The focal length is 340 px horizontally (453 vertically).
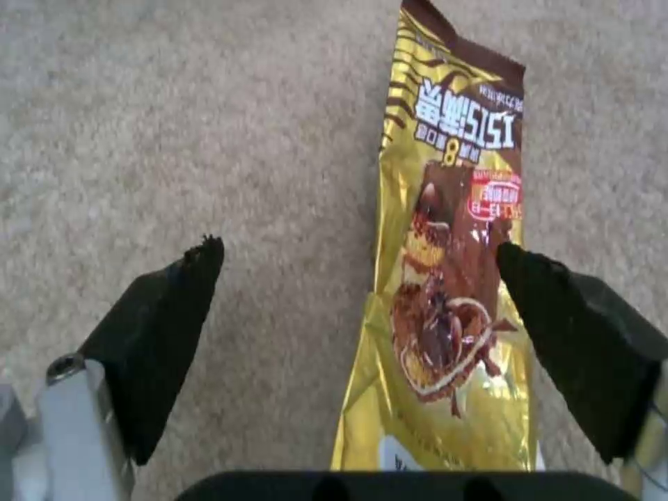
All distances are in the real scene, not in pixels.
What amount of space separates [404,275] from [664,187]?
0.471 feet

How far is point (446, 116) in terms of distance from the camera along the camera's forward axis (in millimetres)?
157

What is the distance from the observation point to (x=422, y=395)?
115 millimetres

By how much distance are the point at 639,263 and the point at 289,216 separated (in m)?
0.15

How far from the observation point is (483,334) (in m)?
0.12

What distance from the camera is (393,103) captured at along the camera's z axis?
147 millimetres

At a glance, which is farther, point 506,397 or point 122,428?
point 506,397

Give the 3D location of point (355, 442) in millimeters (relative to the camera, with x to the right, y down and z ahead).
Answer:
(7, 45, 106)

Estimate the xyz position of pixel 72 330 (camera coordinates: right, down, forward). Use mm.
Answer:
(-97, 22, 124)

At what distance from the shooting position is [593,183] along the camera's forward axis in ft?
0.54

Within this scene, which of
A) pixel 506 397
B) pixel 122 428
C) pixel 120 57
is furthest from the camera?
pixel 120 57

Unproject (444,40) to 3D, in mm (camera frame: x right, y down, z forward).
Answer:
(56, -81, 170)

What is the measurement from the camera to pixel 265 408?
0.12 metres

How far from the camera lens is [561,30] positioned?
212 mm

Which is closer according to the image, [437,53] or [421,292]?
[421,292]

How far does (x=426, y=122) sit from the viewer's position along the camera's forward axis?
15.2 cm

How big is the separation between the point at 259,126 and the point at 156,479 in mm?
120

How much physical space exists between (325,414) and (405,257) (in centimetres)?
5.2

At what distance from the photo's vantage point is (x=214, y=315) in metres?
0.13

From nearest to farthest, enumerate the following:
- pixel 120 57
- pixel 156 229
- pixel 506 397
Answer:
pixel 506 397, pixel 156 229, pixel 120 57

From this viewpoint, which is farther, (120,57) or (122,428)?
(120,57)

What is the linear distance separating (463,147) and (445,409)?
89 millimetres

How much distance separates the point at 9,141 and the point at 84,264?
7.0 cm
